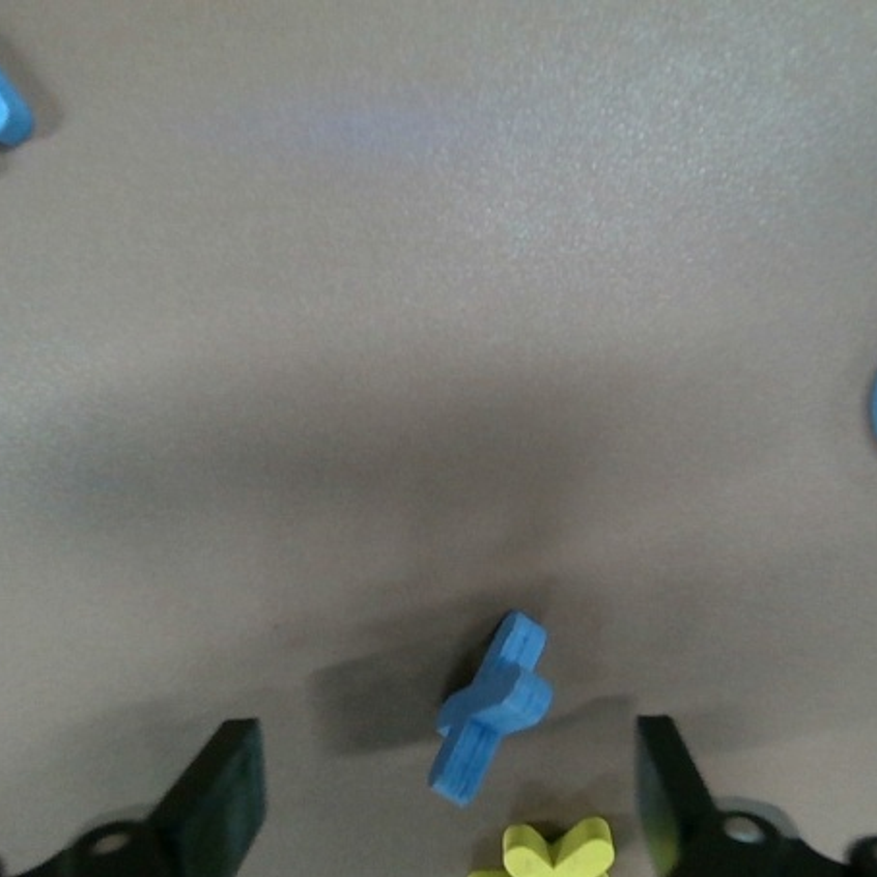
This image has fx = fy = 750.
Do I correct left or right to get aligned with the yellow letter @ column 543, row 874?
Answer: Looks like right.
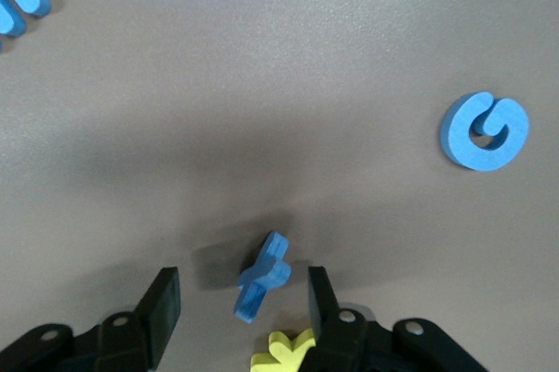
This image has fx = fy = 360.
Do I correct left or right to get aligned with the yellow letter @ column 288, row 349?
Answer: Looks like right.
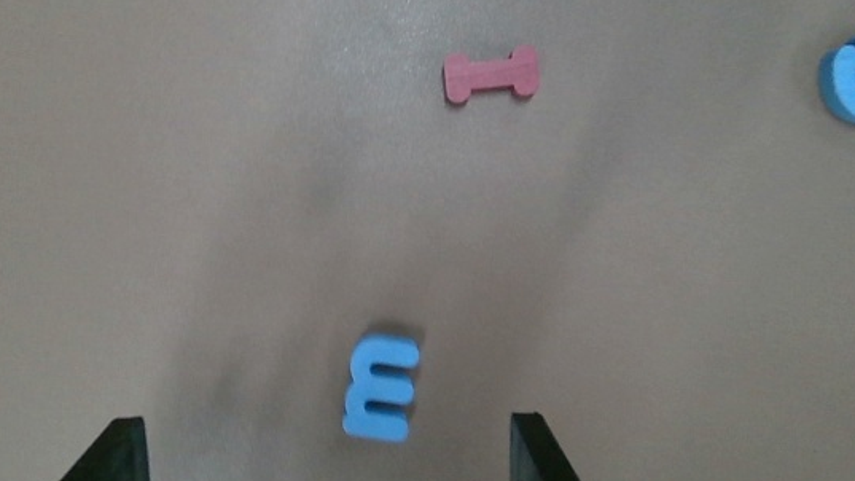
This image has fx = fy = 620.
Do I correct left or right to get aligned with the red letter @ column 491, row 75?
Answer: Looks like right.
